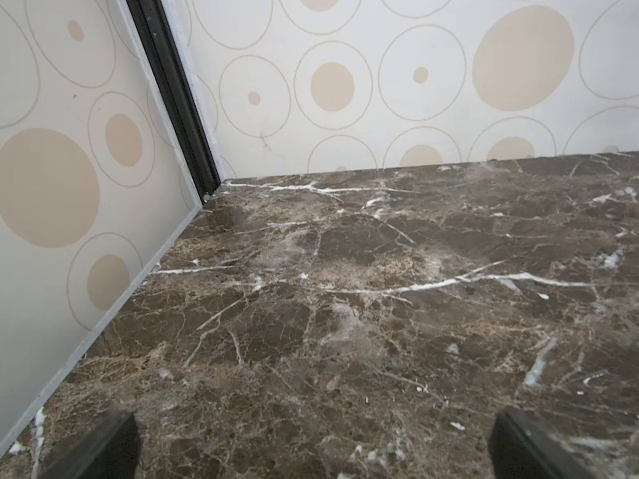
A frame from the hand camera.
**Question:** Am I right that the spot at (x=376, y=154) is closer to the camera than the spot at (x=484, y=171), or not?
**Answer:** no

